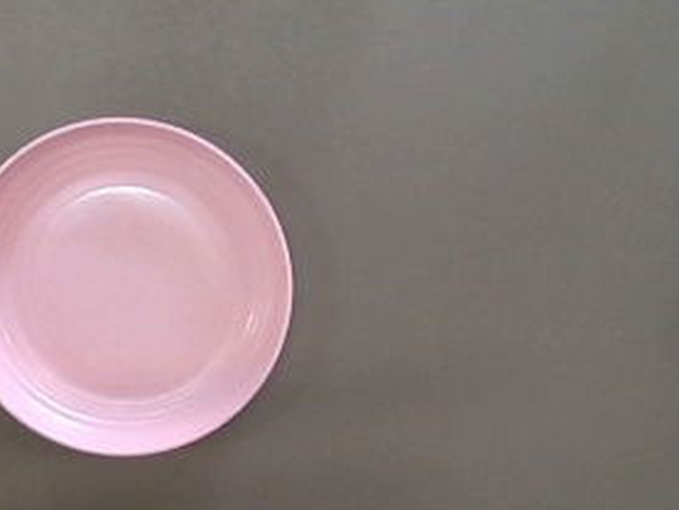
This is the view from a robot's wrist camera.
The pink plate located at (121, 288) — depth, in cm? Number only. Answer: 55.8
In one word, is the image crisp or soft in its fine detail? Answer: Soft
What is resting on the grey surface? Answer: A pink plate
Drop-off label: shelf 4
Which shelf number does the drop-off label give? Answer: Shelf 4
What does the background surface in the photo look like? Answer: It is a plain, smooth grey surface.
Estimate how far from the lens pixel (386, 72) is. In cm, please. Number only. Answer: 57.3
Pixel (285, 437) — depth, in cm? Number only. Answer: 58.4
